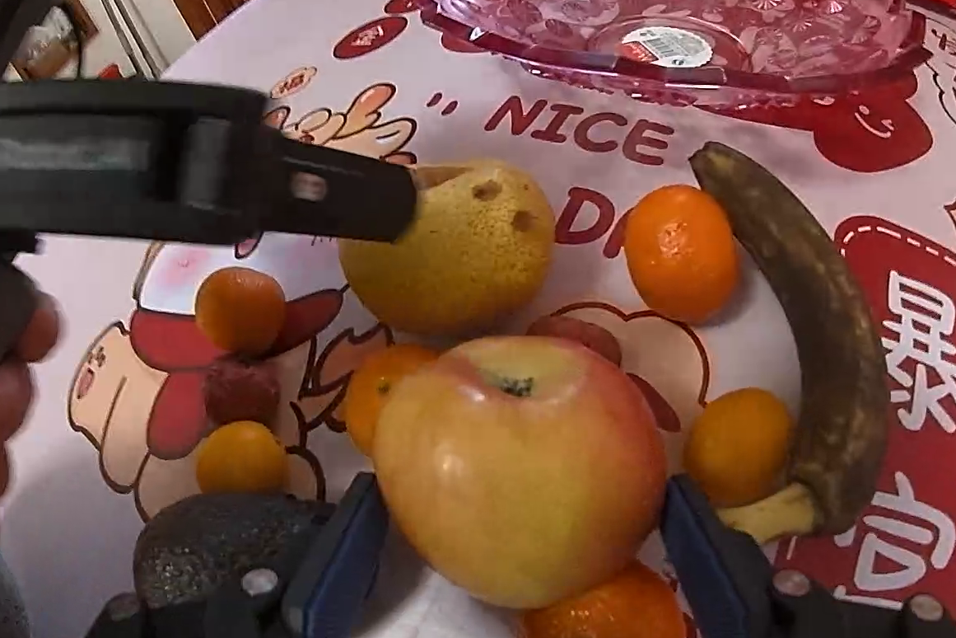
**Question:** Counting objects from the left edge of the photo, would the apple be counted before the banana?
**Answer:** yes

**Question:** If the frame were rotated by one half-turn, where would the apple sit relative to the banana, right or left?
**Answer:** right

